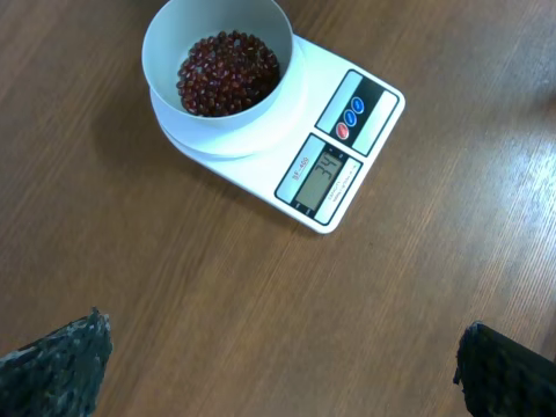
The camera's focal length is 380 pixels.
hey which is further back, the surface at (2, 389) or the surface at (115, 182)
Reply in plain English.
The surface at (115, 182) lies farther out.
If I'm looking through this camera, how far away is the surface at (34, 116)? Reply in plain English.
Roughly 39.6cm.
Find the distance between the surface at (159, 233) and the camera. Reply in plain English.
I'd estimate 35.9cm.
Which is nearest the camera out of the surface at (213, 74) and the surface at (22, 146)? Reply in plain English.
The surface at (213, 74) is closer.
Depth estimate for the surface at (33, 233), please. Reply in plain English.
37.0cm.
